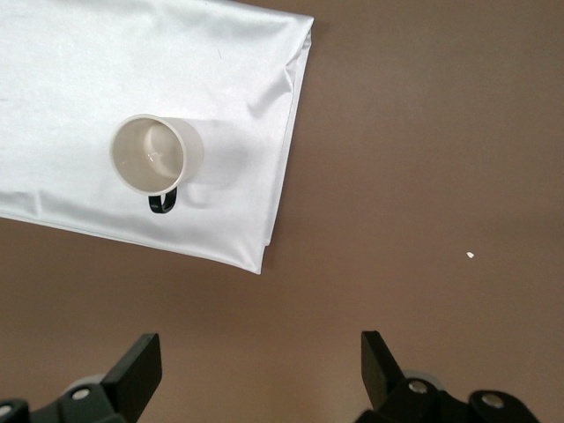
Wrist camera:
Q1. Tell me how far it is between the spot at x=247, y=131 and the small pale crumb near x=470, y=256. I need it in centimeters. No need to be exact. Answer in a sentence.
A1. The distance of the spot at x=247, y=131 from the small pale crumb near x=470, y=256 is about 37 centimeters.

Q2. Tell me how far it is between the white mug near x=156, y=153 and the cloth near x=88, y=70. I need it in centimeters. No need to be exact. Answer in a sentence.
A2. The distance of the white mug near x=156, y=153 from the cloth near x=88, y=70 is about 14 centimeters.

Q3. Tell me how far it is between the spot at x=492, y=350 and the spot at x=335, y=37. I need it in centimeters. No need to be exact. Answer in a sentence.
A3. The distance of the spot at x=492, y=350 from the spot at x=335, y=37 is about 53 centimeters.

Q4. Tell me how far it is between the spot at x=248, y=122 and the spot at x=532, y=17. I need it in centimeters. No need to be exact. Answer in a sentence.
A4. The distance of the spot at x=248, y=122 from the spot at x=532, y=17 is about 37 centimeters.

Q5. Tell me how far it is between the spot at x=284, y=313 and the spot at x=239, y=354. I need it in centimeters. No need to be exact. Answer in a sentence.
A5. The distance of the spot at x=284, y=313 from the spot at x=239, y=354 is about 11 centimeters.

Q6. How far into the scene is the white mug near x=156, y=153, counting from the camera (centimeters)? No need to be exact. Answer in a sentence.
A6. The white mug near x=156, y=153 appears at a camera distance of 48 centimeters.

